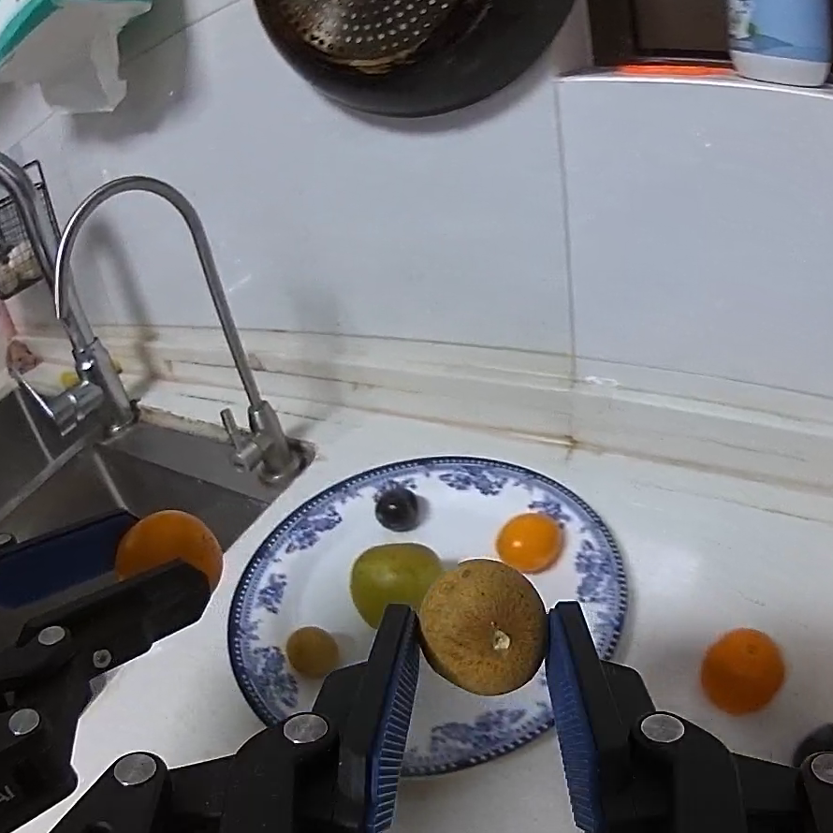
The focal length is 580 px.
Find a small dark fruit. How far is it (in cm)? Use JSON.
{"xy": [397, 506], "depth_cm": 35.0}
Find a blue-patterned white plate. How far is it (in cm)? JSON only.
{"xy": [293, 582], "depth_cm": 32.8}
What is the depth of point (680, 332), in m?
0.34
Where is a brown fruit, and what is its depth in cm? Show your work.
Position in the image: (480, 612)
Opposite edges: (479, 559), (487, 694)
Span in the image = sqrt((487 - 479)**2 + (694 - 559)**2) = 135 px
Actual span ~ 2.8 cm
Depth = focal length * actual span / span in the image = 580 * 2.8 / 135 = 12.0 cm
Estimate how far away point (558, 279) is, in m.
0.36
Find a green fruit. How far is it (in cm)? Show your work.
Position in the image: (397, 570)
Opposite edges: (352, 599), (437, 556)
Span in the image = sqrt((437 - 352)**2 + (599 - 556)**2) = 95 px
Actual span ~ 4.8 cm
Depth = focal length * actual span / span in the image = 580 * 4.8 / 95 = 29.3 cm
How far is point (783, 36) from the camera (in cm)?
21.0
